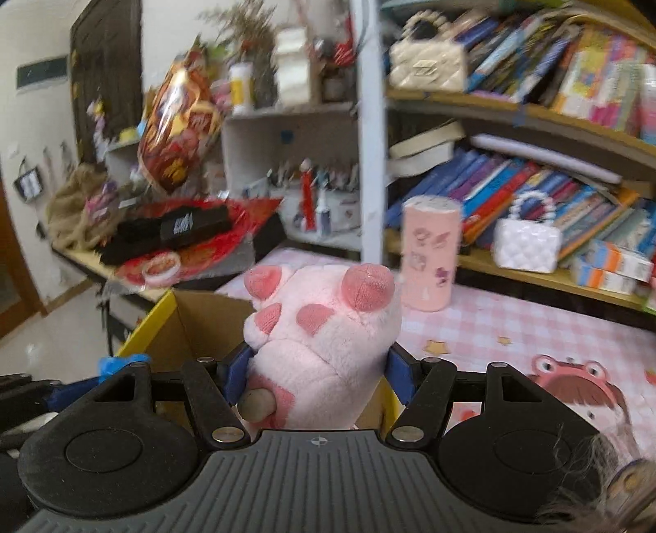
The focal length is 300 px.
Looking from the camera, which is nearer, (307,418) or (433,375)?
(433,375)

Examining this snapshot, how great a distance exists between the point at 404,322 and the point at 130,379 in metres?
0.402

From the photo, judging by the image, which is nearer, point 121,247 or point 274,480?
point 274,480

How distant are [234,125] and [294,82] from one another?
331 mm

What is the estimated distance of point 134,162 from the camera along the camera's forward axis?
42.19 inches

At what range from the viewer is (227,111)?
66.8 centimetres

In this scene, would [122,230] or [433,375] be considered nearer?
[433,375]

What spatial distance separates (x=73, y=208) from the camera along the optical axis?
816 millimetres

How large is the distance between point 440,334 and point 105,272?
70.6 centimetres

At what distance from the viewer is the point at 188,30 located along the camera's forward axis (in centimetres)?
83.2

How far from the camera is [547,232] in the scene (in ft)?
1.361

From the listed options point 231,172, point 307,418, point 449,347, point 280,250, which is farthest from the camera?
point 231,172

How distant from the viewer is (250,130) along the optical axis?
0.765 metres

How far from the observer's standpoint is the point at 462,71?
36.0 cm

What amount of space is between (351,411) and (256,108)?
28.97 inches

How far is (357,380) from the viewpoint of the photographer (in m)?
0.112

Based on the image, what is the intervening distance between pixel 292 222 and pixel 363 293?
0.656 m

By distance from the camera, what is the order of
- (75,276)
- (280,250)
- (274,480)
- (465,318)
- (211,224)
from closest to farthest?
(274,480)
(465,318)
(211,224)
(280,250)
(75,276)

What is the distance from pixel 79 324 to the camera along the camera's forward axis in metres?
1.610

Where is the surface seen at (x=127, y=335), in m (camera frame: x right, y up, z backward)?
(-0.740, -0.248, -1.014)

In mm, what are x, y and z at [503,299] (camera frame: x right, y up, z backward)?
(321, -46, -457)

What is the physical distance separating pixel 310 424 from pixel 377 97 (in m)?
0.487

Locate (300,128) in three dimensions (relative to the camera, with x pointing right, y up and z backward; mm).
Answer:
(-50, 431, -844)
